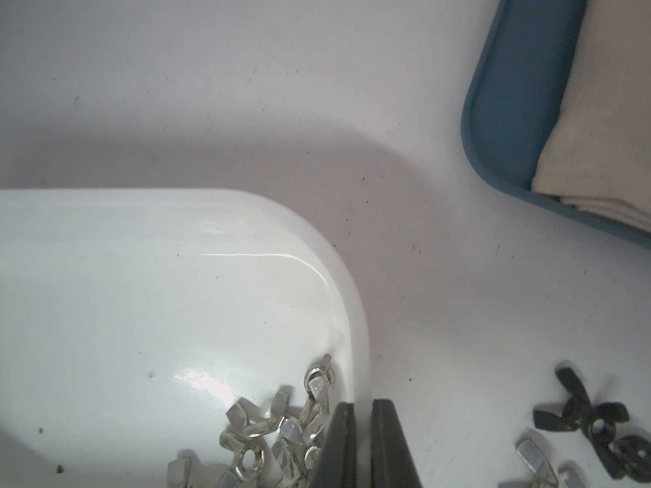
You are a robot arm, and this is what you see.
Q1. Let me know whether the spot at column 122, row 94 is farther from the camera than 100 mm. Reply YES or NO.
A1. YES

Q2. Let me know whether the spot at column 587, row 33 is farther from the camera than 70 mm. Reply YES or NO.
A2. YES

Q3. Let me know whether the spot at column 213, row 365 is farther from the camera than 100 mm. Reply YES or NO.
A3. YES

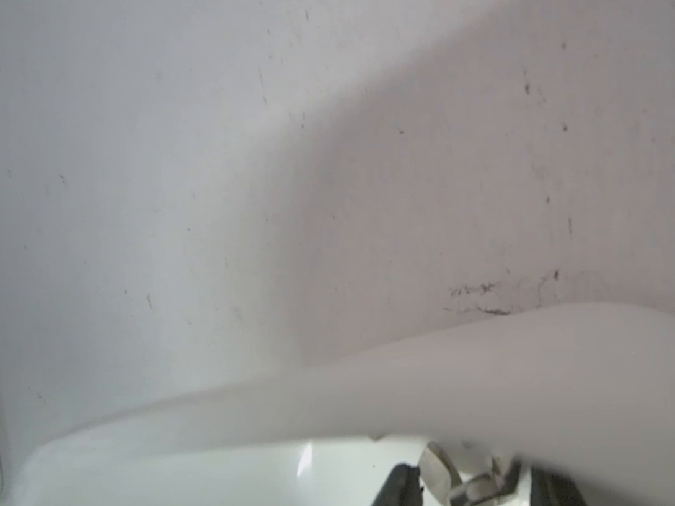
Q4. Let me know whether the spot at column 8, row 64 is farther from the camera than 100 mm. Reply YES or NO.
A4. YES

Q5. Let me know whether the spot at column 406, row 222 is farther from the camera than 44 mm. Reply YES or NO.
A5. YES

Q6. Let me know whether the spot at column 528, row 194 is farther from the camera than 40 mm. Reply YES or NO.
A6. YES

